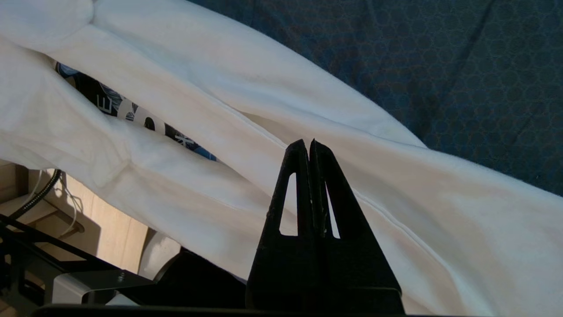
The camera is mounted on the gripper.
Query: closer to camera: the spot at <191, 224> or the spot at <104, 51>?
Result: spot at <104, 51>
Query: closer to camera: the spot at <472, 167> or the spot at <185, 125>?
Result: spot at <472, 167>
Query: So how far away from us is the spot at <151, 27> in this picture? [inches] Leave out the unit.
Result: 6.6
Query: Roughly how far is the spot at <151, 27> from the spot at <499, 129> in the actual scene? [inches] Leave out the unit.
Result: 8.0
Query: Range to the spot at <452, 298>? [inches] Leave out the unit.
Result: 6.2
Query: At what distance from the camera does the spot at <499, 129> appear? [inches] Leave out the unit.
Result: 5.8
